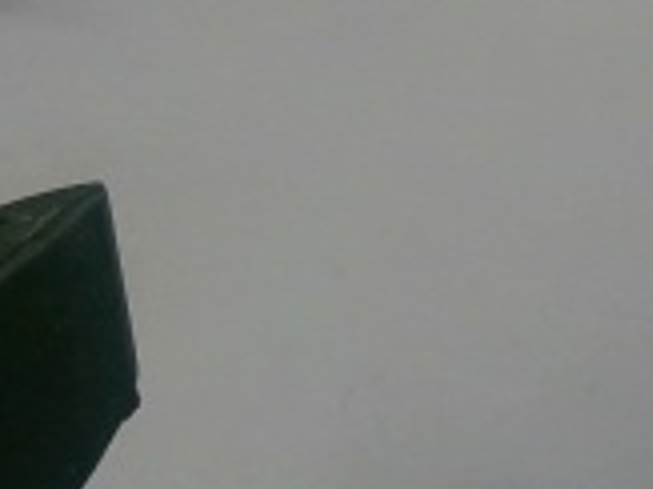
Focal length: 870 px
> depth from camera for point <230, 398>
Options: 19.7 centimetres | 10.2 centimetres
19.7 centimetres
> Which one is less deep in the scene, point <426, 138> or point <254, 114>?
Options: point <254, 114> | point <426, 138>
point <426, 138>
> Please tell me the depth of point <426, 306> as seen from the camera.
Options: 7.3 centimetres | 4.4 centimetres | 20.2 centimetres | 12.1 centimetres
20.2 centimetres
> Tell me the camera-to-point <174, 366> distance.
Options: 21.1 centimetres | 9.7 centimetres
21.1 centimetres
